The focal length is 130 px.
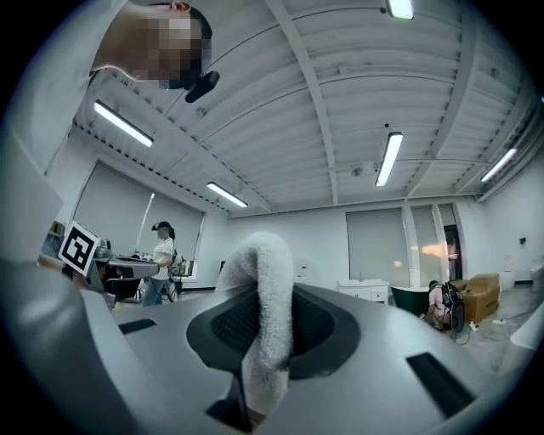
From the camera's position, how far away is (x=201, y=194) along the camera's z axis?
3.80 meters

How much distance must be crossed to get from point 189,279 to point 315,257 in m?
3.90

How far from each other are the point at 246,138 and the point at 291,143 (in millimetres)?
726

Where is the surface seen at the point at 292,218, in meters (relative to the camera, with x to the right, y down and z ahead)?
(0.546, 0.038, 3.918)

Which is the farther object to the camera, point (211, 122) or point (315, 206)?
point (315, 206)

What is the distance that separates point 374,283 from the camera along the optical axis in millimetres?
2220

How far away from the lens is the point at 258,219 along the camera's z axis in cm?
446.0

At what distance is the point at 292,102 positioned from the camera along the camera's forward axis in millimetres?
1254

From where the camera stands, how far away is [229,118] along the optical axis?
4.865ft

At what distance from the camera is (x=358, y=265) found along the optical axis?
275.5 centimetres

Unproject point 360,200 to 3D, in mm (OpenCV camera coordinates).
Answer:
(2279, -466, 3027)

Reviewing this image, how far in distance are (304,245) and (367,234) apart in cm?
170.6

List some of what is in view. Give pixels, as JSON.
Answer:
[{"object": "white cloth", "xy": [268, 258]}]

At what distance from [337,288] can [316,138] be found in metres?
3.28

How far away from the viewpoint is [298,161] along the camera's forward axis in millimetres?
2269

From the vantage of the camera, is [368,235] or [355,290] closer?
[355,290]

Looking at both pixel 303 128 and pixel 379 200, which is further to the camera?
pixel 379 200

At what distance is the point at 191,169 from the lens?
2.58 meters
